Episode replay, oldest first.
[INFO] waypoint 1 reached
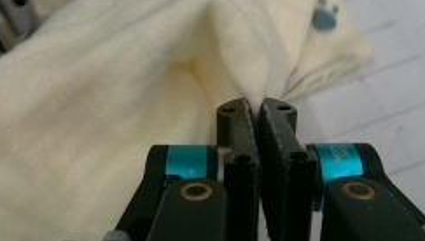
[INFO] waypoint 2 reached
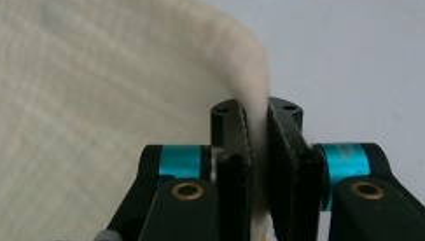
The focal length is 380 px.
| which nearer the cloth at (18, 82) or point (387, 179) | Point (387, 179). |
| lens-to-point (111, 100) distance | 0.162 m. |
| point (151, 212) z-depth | 0.064 m. |
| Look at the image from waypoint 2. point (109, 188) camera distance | 0.156 m. |
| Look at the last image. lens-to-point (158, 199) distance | 0.068 m. |
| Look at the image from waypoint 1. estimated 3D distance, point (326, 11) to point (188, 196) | 0.122 m. |
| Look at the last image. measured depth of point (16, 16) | 0.182 m. |
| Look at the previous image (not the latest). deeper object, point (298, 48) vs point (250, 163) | Point (298, 48). |
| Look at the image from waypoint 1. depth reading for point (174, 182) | 0.078 m. |
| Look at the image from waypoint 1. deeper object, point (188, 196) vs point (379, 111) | Point (379, 111). |
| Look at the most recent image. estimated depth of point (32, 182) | 0.160 m. |
